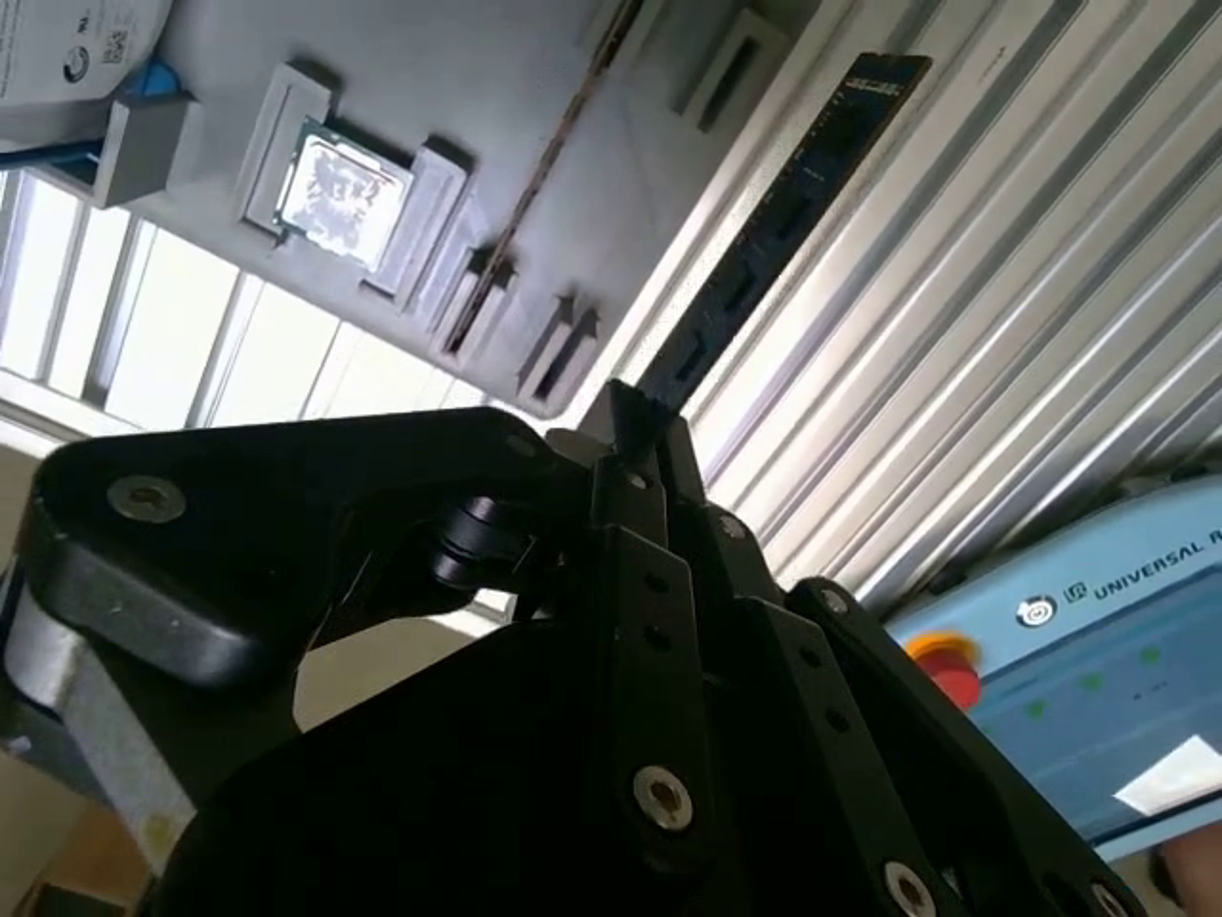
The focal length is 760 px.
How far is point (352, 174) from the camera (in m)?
0.245
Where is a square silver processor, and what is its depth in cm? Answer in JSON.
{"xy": [346, 182], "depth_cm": 24.6}
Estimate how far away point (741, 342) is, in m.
0.297
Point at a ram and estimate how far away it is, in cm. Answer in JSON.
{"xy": [783, 213], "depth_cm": 13.2}
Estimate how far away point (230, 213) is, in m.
0.257
